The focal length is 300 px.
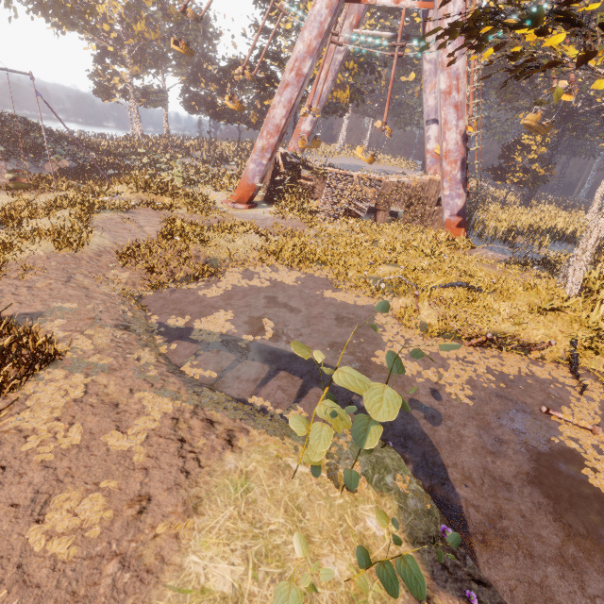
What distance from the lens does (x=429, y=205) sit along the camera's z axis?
21156mm

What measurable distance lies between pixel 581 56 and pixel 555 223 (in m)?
27.2

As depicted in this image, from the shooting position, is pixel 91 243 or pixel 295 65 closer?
pixel 91 243

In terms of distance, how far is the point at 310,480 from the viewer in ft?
15.8

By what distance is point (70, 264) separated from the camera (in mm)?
9711

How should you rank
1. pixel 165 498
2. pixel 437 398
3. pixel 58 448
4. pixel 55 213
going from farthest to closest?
pixel 55 213 > pixel 437 398 > pixel 58 448 > pixel 165 498

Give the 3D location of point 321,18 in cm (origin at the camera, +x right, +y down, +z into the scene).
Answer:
(110, -1607, 1711)

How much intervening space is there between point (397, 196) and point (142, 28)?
143 ft

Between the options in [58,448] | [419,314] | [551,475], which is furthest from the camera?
[419,314]

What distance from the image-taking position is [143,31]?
39906mm

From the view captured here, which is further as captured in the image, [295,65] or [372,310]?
[295,65]

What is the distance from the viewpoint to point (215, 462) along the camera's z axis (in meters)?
4.65

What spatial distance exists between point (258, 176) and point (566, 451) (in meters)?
20.6

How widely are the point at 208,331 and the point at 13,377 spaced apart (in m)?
3.98

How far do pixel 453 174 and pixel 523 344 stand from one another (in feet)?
42.1

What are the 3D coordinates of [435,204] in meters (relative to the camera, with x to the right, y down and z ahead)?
(9.47, -6.92, 21.41)

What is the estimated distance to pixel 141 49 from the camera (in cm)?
4606

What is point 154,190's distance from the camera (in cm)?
2009

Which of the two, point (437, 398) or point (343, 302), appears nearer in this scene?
point (437, 398)

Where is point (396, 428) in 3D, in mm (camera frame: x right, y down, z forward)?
(1970, 2637, 6273)

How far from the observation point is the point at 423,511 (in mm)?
4750

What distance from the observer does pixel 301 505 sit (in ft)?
14.6

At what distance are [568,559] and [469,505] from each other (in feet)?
4.54
